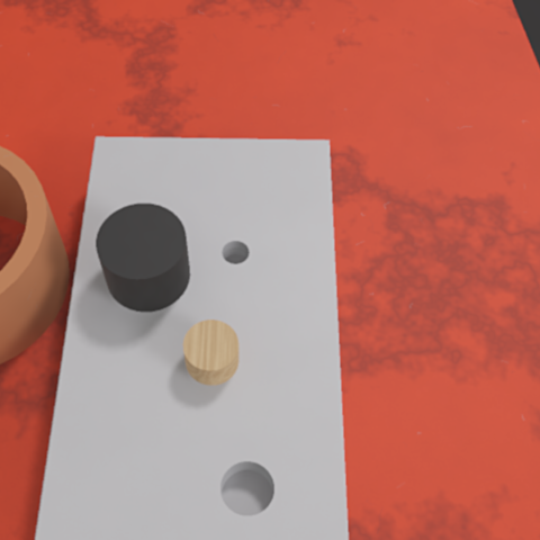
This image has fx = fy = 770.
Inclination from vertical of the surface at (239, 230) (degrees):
90
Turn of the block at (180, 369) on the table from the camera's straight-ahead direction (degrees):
3
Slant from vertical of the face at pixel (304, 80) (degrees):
90
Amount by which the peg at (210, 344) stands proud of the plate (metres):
0.015
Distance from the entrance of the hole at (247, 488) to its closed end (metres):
0.012
